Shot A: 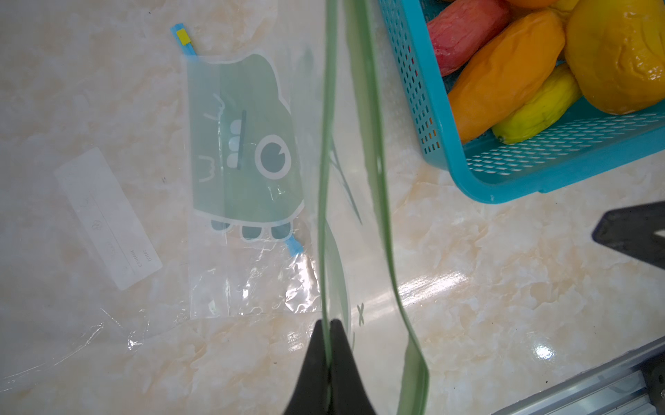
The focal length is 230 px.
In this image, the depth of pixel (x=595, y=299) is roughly 28 centimeters.
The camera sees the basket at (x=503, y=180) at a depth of 17 centimeters.
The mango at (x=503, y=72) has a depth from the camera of 20 centimeters.
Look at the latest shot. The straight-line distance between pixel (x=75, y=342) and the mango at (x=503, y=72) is 48 centimeters.
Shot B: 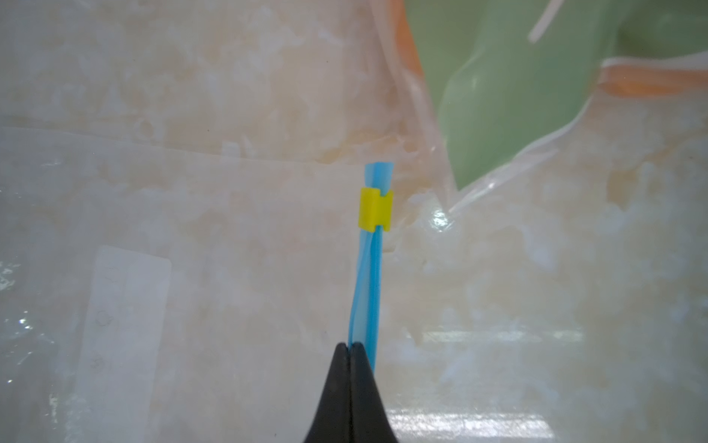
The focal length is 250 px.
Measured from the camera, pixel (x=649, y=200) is 13 centimeters away.
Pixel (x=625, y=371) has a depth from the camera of 13 centimeters.
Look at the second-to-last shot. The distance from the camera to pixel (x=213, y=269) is 25 centimeters.
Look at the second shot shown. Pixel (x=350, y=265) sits 14 centimeters from the camera.
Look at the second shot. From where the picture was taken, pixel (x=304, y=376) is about 15 centimeters away.
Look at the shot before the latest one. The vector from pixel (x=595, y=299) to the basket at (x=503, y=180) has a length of 26 centimeters.
